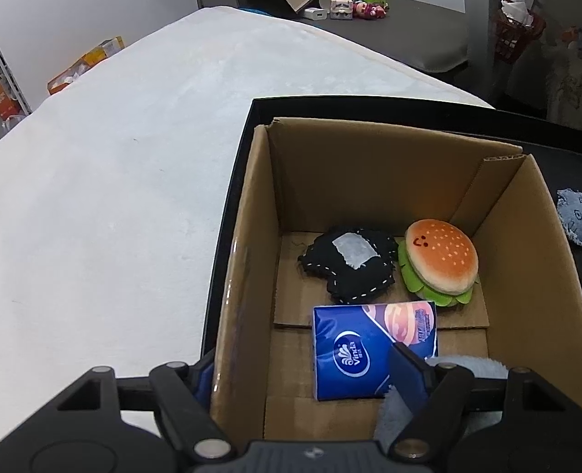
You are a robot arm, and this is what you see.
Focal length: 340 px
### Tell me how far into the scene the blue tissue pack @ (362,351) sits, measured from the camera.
0.170 m

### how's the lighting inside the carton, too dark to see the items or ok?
Fine, items clearly visible

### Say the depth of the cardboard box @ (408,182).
0.192 m

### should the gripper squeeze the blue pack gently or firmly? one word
Gently

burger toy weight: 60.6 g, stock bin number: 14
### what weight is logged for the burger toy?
60.6 g

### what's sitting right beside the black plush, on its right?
The burger toy is right next to it.

